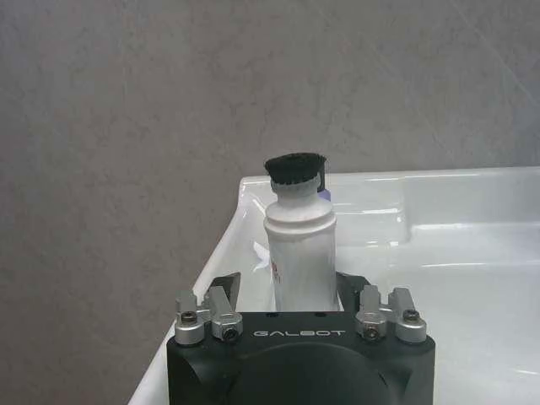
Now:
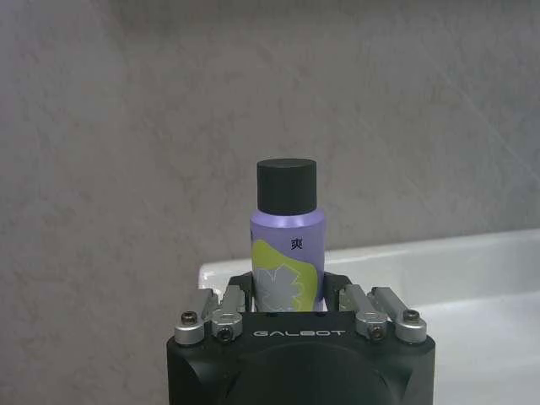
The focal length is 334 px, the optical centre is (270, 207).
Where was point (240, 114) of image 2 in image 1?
[279, 52]
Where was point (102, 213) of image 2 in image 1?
[169, 132]
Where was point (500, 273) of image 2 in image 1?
[500, 202]
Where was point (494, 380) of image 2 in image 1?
[465, 273]
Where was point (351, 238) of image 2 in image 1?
[367, 163]
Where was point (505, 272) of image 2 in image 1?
[505, 202]
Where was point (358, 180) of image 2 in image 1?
[376, 113]
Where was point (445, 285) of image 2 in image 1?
[447, 208]
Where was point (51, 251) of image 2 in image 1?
[131, 160]
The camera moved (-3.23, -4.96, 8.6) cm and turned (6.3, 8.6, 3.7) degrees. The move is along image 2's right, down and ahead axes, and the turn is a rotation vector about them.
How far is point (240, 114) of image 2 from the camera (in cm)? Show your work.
Match in image 1: (279, 52)
Lens distortion: small
Without the rotation = (279, 52) rotated by (-6.3, -8.6, -3.7) degrees = (221, 95)
Shift in x = 221 - 240 = -19 px
Pixels from centre = 221 - 270 = -49 px
Depth = (focal length · move right - pixels from centre · move ahead) / shift = (334 · (-3.23) - (-49) · 8.6) / (-19) = (-1078.82 - (-421.4)) / (-19) = -657.42 / (-19) = 34.6 cm
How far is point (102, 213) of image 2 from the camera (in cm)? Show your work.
Match in image 1: (169, 132)
Lens distortion: small
Without the rotation = (169, 132) rotated by (-6.3, -8.6, -3.7) degrees = (110, 175)
Shift in y = 175 - 213 = -38 px
Pixels from centre = 175 - 207 = -32 px
Depth = (focal length · move down - pixels from centre · move ahead) / shift = (334 · (-4.96) - (-32) · 8.6) / (-38) = (-1656.64 - (-275.2)) / (-38) = -1381.44 / (-38) = 36.4 cm
